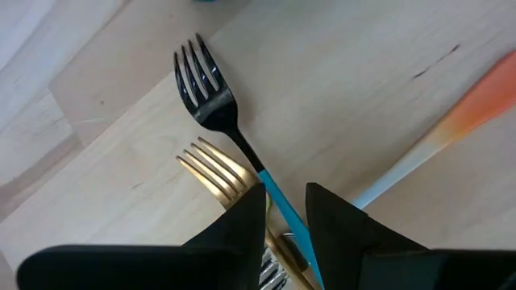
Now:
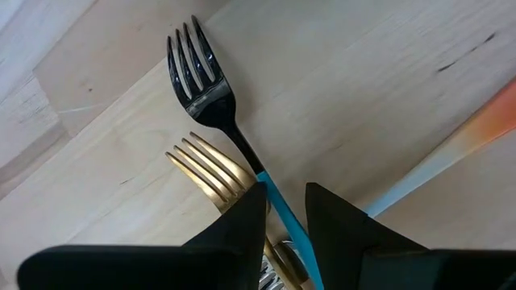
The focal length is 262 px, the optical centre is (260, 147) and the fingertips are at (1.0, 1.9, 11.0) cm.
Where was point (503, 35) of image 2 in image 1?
[465, 47]
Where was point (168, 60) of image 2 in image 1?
[175, 74]
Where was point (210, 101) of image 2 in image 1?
[215, 108]
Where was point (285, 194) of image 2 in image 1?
[285, 191]
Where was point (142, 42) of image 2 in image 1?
[151, 58]
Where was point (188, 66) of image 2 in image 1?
[194, 78]
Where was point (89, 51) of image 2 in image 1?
[101, 68]
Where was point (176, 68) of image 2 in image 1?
[183, 80]
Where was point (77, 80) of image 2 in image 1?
[90, 94]
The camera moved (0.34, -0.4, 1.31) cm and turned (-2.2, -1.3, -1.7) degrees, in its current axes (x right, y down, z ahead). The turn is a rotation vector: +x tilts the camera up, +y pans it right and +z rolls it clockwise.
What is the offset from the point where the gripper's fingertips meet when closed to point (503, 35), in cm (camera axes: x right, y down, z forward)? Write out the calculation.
In image 1: (465, 47)
Lens distortion: small
Corrected for the turn = (465, 47) rotated by (2.2, 1.3, 1.7) degrees = (481, 40)
Disparity in x = 481 - 503 = -22 px
Pixels from centre = 481 - 260 = 221 px
Depth = (focal length * move right - pixels from centre * move ahead) / disparity = (262 * 0.34 - 221 * 1.31) / (-22) = (89.08 - 289.51) / (-22) = -200.43 / (-22) = 9.1 cm
Right of the camera ≈ 8.6 cm
Down from the camera ≈ -4.0 cm
Offset = (right, down, depth) - fingertips = (8.6, -4.0, 9.1) - (1.0, 1.9, 11.0) = (7.6, -5.9, -1.9) cm
Between the fingers? no
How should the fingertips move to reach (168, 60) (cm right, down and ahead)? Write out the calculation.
In image 1: (175, 74)
Lens distortion: small
Corrected for the turn = (175, 74) rotated by (2.2, 1.3, 1.7) degrees = (183, 61)
Disparity in x = 183 - 168 = 15 px
Pixels from centre = 183 - 260 = -77 px
Depth = (focal length * move right - pixels from centre * move ahead) / disparity = (262 * 0.34 - (-77) * 1.31) / 15 = (89.08 - (-100.87)) / 15 = 189.95 / 15 = 12.7 cm
Right of the camera = (x - centre x) * depth / focal length = (168 - 260) * 12.7 / 262 = -4.5 cm
Down from the camera = (y - centre y) * depth / focal length = (60 - 147) * 12.7 / 262 = -4.2 cm
Offset = (right, down, depth) - fingertips = (-4.5, -4.2, 12.7) - (1.0, 1.9, 11.0) = (-5.5, -6.1, 1.7) cm
Between the fingers? no
